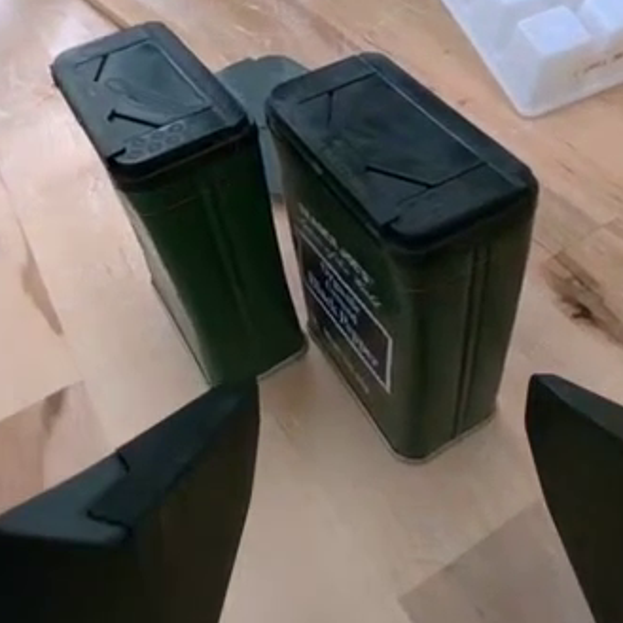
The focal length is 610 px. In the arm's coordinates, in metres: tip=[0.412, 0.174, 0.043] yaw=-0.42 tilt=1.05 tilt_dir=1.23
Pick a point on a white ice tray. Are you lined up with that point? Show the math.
White ice tray: pixel (559, 23)
Going straight down, the gripper lands at: (418, 512)
Gap right in the image ≈ 0.070 m
Gap up in the image ≈ 0.178 m
Image right, in the arm's axes = (cos(yaw), sin(yaw)) = (cos(-0.42), sin(-0.42)) = (0.913, -0.408)
Image up, in the arm's axes = (-sin(yaw), cos(yaw)) = (0.408, 0.913)
Move = gap right × image right + gap up × image up = 0.070 × (0.913, -0.408) + 0.178 × (0.408, 0.913) = (0.137, 0.134) m
New position = tip + move = (0.412, 0.174) + (0.137, 0.134) = (0.549, 0.308) m
Distance to move = √(0.137² + 0.134²) = 0.192 m
Lined up (within 0.02 m)? 0.192 ≥ 0.02, so no
